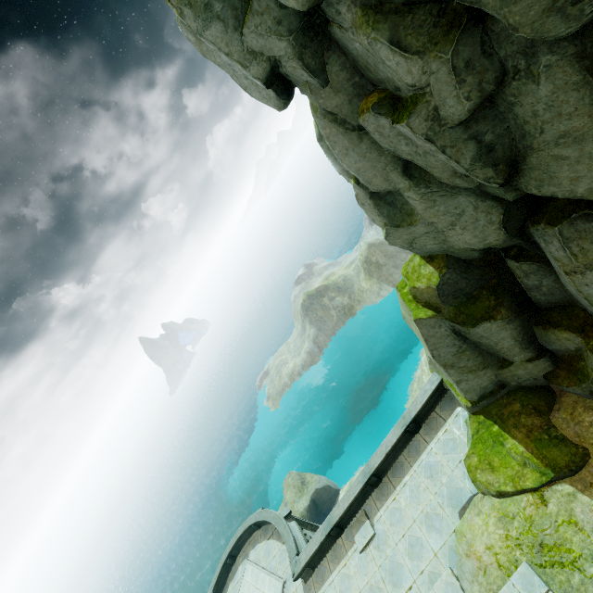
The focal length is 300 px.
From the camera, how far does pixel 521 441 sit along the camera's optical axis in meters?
11.2

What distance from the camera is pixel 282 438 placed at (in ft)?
170

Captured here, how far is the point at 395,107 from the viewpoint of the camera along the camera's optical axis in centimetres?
625

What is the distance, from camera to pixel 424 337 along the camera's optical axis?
1245 cm

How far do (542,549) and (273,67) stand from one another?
16162 millimetres

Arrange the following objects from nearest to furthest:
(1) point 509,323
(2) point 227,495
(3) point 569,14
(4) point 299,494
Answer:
1. (3) point 569,14
2. (1) point 509,323
3. (4) point 299,494
4. (2) point 227,495

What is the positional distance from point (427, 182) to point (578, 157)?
3091 millimetres

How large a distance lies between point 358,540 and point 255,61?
20737mm

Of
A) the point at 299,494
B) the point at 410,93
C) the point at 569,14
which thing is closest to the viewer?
the point at 569,14

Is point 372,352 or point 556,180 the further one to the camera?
point 372,352

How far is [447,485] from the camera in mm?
13492

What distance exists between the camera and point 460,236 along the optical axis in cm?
929

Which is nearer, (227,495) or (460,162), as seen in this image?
(460,162)

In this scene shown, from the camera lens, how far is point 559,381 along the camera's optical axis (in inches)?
436

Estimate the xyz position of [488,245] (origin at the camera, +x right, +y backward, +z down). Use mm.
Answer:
(5958, -9188, -1593)

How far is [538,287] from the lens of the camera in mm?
10414

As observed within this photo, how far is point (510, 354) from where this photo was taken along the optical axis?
11.7 m

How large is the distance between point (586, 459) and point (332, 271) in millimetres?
55666

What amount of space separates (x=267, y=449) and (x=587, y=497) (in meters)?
52.4

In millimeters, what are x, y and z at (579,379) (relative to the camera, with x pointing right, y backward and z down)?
(9845, -10312, 2884)

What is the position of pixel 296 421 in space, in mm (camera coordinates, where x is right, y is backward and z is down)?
(80, -51469, 21633)

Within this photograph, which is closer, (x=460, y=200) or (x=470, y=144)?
(x=470, y=144)

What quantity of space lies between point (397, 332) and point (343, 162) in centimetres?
3700
